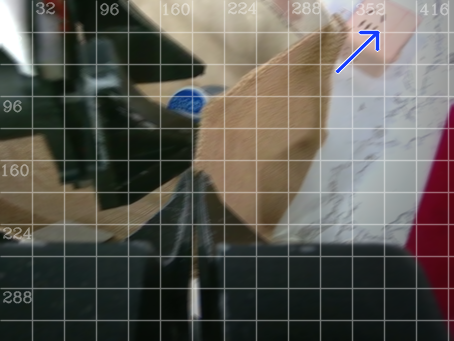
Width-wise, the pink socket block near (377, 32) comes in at 5.8 cm.
